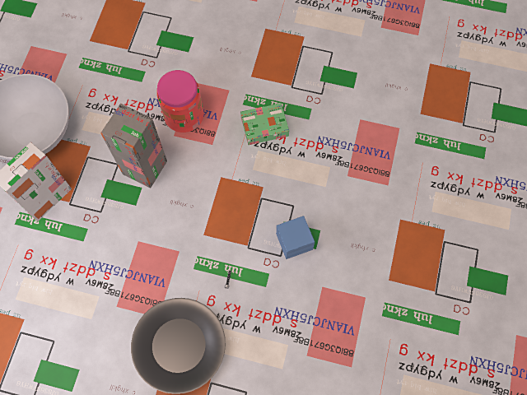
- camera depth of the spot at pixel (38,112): 1.4 meters
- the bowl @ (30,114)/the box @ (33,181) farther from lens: the bowl
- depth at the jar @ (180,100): 1.3 meters
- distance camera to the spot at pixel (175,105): 1.3 meters
